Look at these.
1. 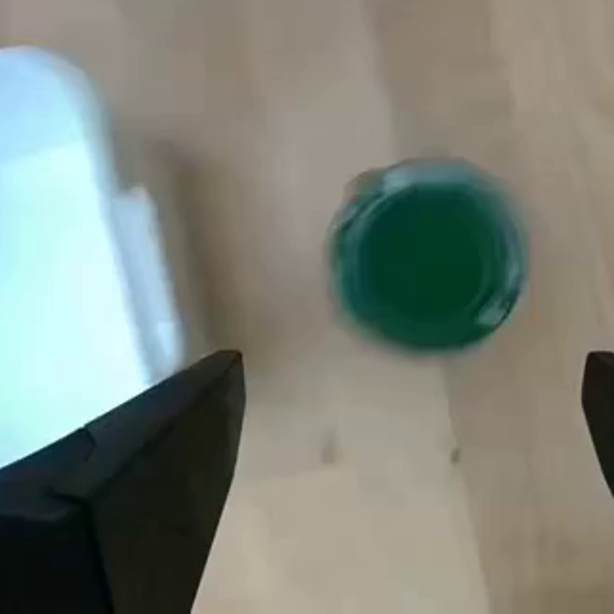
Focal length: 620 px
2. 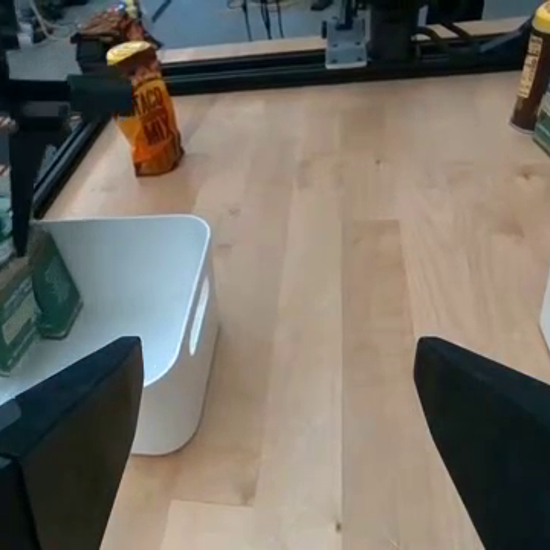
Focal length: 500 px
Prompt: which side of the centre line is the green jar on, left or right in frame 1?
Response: right

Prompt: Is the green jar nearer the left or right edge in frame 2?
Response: left

